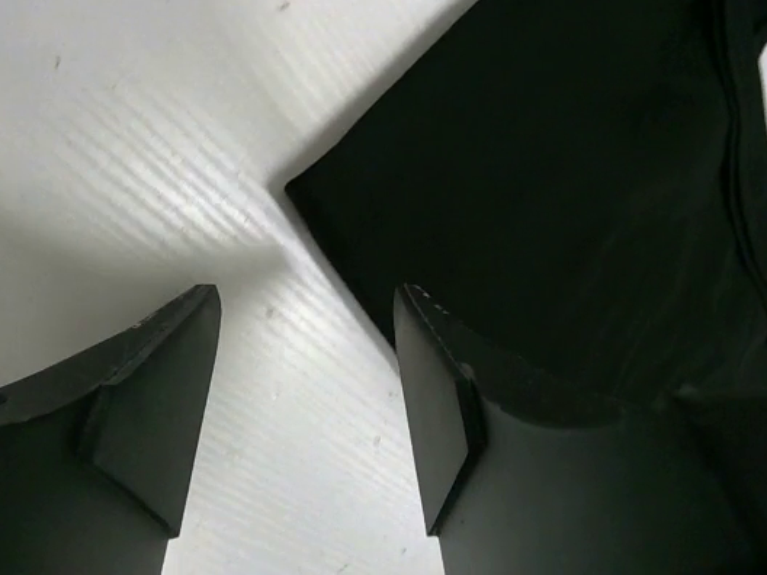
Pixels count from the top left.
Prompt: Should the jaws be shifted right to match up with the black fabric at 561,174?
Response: Yep

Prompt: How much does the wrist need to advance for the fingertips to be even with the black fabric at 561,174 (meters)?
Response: About 0.091 meters

